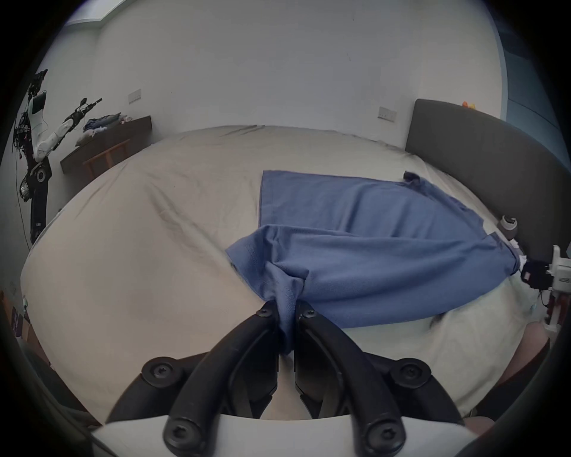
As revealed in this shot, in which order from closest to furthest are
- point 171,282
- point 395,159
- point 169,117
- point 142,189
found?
point 171,282, point 142,189, point 395,159, point 169,117

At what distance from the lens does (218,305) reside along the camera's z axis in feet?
0.48

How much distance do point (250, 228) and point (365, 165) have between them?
1.567ft

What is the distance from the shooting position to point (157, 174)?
402 mm

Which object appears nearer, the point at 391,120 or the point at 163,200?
the point at 163,200

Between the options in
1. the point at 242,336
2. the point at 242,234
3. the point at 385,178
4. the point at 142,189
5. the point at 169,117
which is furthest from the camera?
the point at 169,117

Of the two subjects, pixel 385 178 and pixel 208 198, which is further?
pixel 385 178

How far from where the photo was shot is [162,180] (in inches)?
14.33

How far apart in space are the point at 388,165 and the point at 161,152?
1.01m

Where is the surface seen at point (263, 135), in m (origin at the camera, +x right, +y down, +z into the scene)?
(-0.119, -0.487, 0.792)

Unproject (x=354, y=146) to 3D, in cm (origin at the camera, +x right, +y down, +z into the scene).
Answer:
(35.7, -43.5, 77.5)

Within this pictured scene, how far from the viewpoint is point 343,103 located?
0.99 metres

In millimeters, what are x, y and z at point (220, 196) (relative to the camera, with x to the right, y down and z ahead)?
(-124, -62, 302)

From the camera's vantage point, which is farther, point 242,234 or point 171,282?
point 242,234

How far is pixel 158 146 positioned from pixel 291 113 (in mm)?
937

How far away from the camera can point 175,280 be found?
0.16 m

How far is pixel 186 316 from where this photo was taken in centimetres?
13.2

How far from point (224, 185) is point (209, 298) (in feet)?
0.83

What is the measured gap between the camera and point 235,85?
35.40 inches

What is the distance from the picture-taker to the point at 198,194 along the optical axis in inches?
12.04

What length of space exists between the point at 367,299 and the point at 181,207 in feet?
1.04

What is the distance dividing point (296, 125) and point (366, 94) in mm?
622

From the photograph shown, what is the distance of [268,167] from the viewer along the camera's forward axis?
428 millimetres
